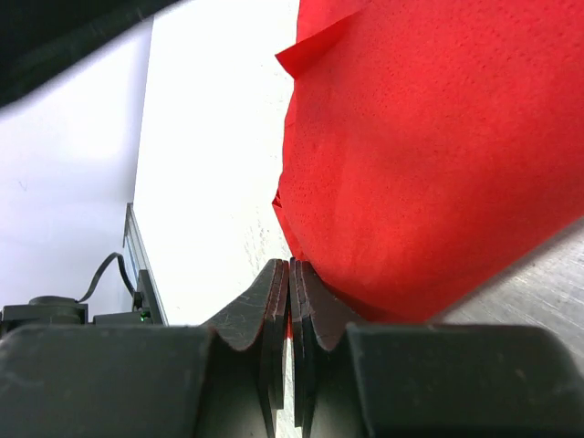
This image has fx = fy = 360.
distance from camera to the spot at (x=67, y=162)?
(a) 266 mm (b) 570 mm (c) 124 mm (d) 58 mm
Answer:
b
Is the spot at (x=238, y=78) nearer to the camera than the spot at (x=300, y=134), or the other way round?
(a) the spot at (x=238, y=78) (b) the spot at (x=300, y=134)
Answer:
b
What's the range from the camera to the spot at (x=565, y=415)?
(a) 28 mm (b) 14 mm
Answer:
a
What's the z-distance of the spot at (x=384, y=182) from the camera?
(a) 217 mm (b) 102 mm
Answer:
b
